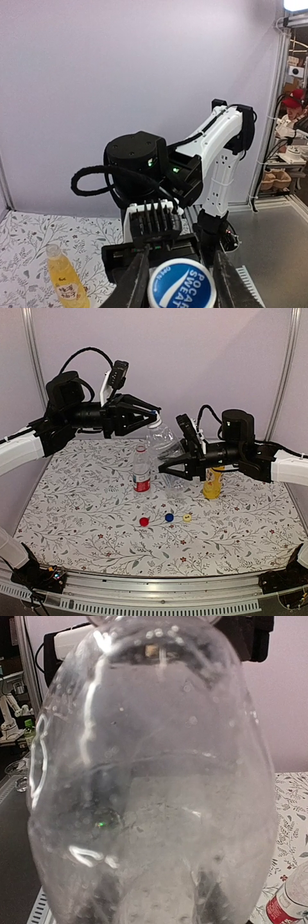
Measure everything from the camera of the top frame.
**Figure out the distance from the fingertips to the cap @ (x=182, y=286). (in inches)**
Roughly 0.6 inches

